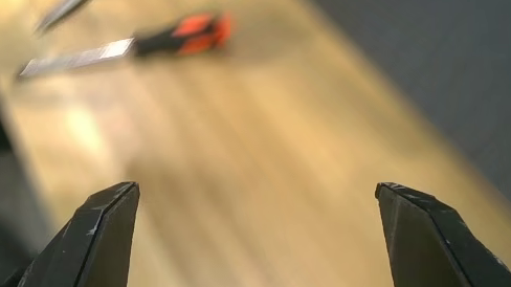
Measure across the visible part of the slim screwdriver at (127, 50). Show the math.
Actual size ≈ 18.3 cm
Opposite edges: (21, 77), (230, 25)
Size in pixels = √((230 − 21)² + (77 − 25)²) = 215 px
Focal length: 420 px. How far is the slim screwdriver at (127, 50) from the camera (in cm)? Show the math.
Distance from the camera = focal length × actual size / size in pixels = 420 × 18.3 / 215 = 35.7 cm
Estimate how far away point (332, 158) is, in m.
0.315
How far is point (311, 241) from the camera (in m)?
0.279
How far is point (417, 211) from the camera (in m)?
0.104
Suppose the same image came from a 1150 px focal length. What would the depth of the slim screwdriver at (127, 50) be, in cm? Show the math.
Distance from the camera = focal length × actual size / size in pixels = 1150 × 18.3 / 215 = 97.9 cm
